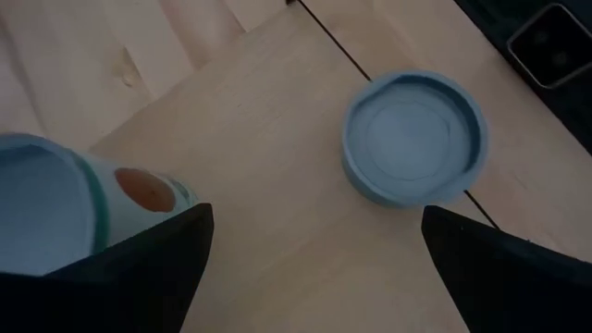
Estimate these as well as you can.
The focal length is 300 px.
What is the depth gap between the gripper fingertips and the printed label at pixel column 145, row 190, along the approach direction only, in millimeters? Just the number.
18
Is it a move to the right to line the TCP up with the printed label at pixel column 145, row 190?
nope
